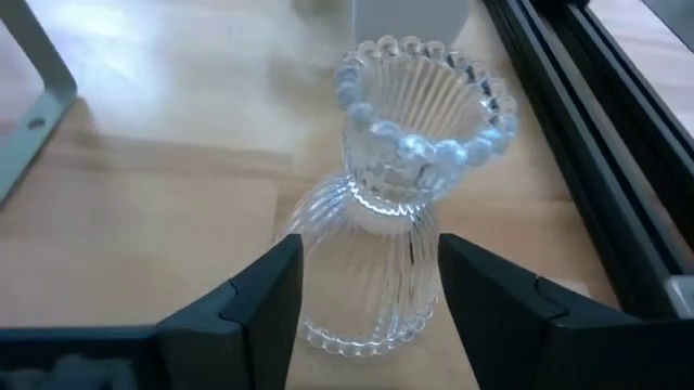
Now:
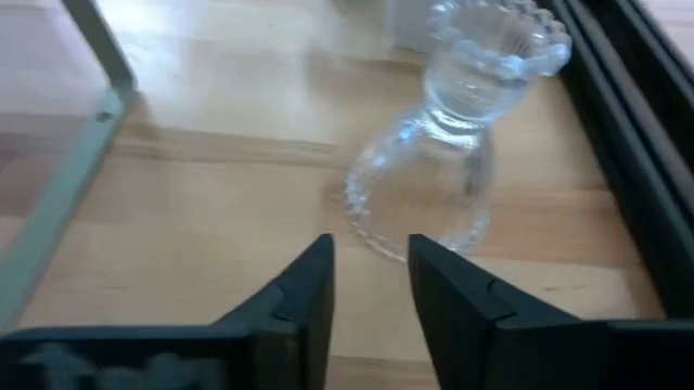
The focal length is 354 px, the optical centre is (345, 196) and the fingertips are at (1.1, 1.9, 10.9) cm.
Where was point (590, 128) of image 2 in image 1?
[553, 137]
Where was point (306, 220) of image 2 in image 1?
[257, 235]
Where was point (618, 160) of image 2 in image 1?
[580, 170]
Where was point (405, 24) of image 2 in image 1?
[373, 27]
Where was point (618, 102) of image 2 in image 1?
[579, 112]
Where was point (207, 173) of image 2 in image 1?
[151, 184]
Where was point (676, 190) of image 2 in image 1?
[638, 200]
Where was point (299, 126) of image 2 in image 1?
[257, 135]
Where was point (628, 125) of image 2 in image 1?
[589, 134]
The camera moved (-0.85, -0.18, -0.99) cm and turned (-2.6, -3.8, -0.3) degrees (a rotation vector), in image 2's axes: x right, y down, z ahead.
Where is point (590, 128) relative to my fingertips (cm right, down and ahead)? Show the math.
In image 1: (553, 137)
Lens distortion: small
Without the rotation = (553, 137) rotated by (2.6, 3.8, 0.3) degrees = (588, 119)
Shift in y = 119 - 128 = -9 px, too small to triangulate
Depth ≈ 20.9 cm
Right of the camera ≈ 14.6 cm
Down from the camera ≈ -4.1 cm
From the fingertips = (right, down, depth) - fingertips = (14.6, -4.1, 20.9) - (1.1, 1.9, 10.9) = (13.5, -6.0, 10.0) cm
Between the fingers? no
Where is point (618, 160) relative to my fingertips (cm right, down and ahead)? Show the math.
In image 1: (580, 170)
Lens distortion: small
Without the rotation = (580, 170) rotated by (2.6, 3.8, 0.3) degrees = (617, 153)
Shift in y = 153 - 160 = -7 px, too small to triangulate
Depth ≈ 18.6 cm
Right of the camera ≈ 14.5 cm
Down from the camera ≈ -1.9 cm
From the fingertips = (right, down, depth) - fingertips = (14.5, -1.9, 18.6) - (1.1, 1.9, 10.9) = (13.4, -3.8, 7.7) cm
Between the fingers? no
